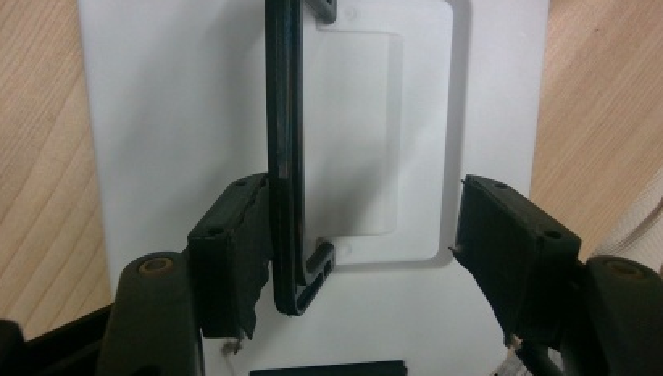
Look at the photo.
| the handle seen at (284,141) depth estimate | 0.089 meters |
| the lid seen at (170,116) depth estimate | 0.139 meters |
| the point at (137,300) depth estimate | 0.060 meters |
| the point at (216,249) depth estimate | 0.068 meters |
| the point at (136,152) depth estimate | 0.140 meters |
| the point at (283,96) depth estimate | 0.087 meters |
